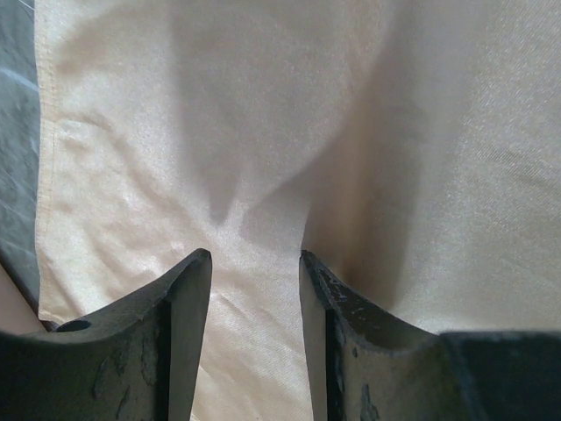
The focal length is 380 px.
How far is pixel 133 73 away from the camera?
14.4cm

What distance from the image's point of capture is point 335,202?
137 mm

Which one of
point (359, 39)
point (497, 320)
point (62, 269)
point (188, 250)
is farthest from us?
point (62, 269)

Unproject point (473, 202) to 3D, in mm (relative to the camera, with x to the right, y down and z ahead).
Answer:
(59, -3, 117)

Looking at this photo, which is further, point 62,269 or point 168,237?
point 62,269

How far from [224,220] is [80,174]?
82 mm

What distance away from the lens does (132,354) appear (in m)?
0.064

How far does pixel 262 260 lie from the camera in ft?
0.536

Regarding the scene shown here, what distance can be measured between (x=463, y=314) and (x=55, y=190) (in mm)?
202

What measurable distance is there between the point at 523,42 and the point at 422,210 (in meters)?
0.053

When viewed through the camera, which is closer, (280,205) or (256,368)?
(280,205)

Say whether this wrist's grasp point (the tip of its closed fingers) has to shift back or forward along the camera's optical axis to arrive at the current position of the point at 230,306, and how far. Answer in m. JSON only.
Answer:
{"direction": "forward", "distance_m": 0.038}

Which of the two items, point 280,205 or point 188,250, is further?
point 188,250

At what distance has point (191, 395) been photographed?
0.354 feet

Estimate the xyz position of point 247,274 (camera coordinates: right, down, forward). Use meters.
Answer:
(-0.015, 0.029, 0.171)

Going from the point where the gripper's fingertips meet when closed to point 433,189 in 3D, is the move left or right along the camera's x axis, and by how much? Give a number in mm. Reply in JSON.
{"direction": "right", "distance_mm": 59}

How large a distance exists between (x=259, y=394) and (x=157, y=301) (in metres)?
0.148

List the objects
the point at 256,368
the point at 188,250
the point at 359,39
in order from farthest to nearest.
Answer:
the point at 256,368
the point at 188,250
the point at 359,39

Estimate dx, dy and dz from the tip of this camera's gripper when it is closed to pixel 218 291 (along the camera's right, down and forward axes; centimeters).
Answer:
(-2.0, 2.2, 3.6)

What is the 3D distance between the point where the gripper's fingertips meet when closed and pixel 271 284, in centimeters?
2.6

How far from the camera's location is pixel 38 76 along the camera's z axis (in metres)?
0.164

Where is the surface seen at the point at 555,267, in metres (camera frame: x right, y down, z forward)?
(0.084, 0.018, 0.117)

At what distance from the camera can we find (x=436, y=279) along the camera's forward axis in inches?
5.33

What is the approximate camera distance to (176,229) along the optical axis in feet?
0.577

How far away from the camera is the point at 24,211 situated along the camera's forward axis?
0.726ft

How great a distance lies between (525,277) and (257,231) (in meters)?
0.096

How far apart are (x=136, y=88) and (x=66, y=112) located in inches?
1.80
